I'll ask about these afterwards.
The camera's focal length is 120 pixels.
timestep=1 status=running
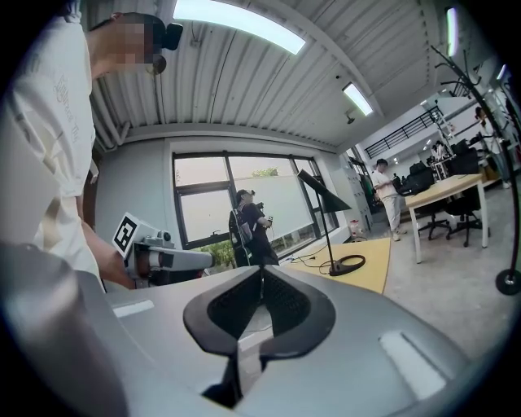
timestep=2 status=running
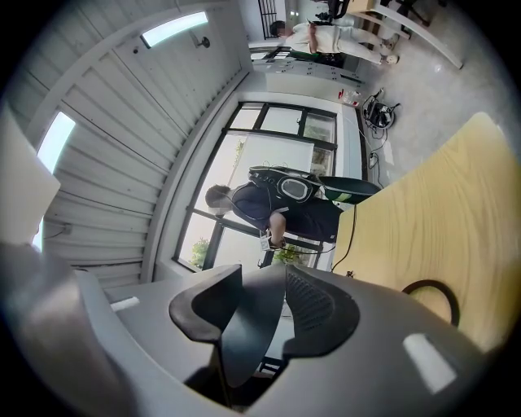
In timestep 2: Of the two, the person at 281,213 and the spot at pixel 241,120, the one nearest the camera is the person at 281,213.
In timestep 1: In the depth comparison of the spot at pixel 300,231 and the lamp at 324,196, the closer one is the lamp at 324,196.
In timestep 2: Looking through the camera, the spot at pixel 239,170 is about 2.03 m away.
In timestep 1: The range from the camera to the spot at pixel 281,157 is 2.91 m.
